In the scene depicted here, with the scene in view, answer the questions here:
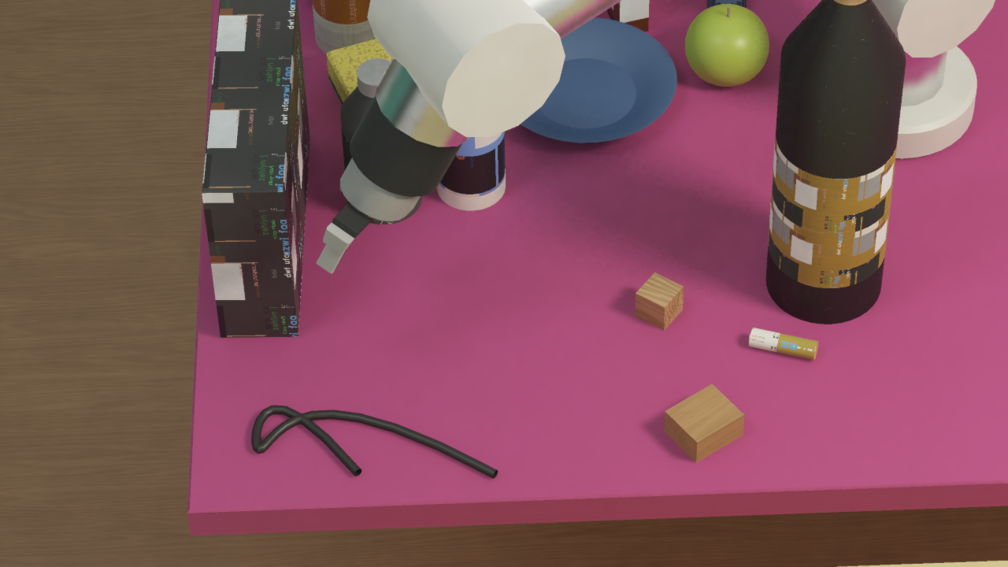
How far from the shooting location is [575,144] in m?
2.420

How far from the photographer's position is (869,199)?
7.199 ft

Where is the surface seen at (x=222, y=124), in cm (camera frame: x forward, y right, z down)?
(221.7, -20.6, -11.6)

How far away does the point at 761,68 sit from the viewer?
247.6cm

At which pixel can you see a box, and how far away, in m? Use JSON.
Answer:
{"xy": [257, 168], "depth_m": 2.185}

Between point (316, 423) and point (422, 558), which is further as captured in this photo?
point (422, 558)

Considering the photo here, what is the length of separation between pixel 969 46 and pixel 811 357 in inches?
14.85

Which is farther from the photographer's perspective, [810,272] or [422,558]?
[422,558]

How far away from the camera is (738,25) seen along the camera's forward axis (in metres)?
2.421

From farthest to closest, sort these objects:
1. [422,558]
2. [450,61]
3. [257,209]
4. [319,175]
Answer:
[422,558] > [319,175] > [257,209] > [450,61]

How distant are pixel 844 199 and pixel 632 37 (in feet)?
1.162

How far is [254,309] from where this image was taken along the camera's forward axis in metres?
2.261

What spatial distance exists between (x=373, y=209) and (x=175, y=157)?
1552 millimetres

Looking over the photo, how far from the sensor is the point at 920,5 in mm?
2284

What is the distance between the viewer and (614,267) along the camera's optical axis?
2.328 meters

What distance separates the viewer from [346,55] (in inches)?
96.56

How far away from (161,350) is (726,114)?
1172 millimetres

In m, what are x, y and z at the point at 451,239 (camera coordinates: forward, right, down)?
(2.350, -0.041, -0.034)
